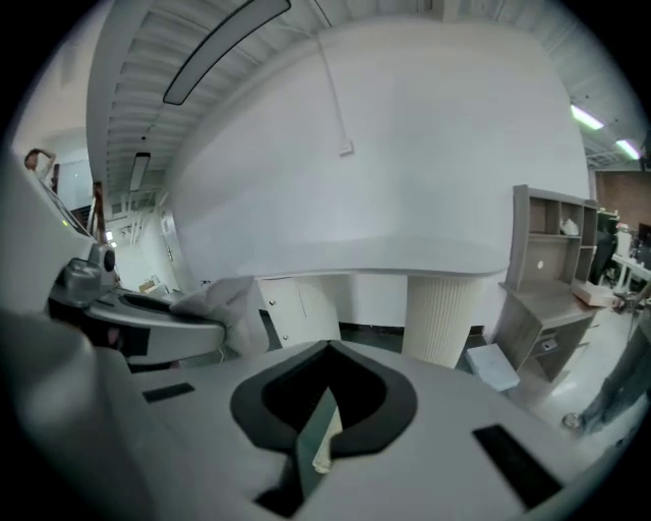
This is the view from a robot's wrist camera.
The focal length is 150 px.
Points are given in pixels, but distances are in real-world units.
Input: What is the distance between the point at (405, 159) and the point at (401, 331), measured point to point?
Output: roughly 116.2 centimetres
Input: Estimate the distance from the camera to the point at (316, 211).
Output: roughly 100.2 centimetres
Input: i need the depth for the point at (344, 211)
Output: roughly 93.5 centimetres
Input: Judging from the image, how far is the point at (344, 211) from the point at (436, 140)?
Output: roughly 68.8 centimetres
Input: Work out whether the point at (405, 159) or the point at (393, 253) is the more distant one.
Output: the point at (405, 159)
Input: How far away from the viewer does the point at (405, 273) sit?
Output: roughly 39.5 centimetres
